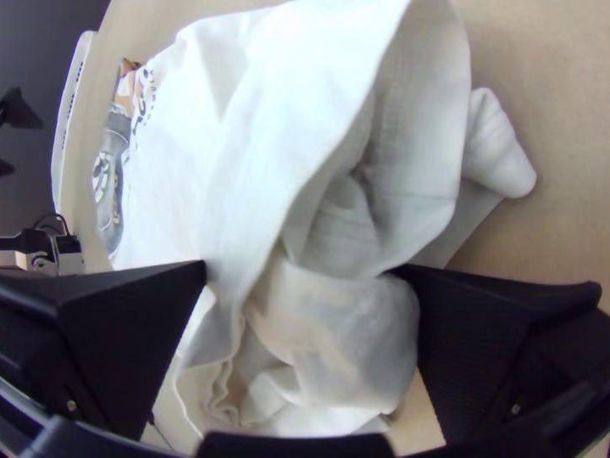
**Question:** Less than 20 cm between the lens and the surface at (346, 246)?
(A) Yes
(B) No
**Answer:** A

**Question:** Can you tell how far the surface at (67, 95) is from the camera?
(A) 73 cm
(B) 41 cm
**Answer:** A

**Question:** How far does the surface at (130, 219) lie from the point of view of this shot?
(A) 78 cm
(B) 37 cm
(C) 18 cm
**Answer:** C

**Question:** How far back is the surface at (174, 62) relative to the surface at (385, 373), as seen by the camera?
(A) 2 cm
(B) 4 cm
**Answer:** B

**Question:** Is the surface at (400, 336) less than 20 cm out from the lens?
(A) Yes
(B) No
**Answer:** A

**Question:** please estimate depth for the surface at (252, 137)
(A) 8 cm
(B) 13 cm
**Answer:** A

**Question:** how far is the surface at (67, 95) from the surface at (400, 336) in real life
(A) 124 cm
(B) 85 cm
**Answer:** A

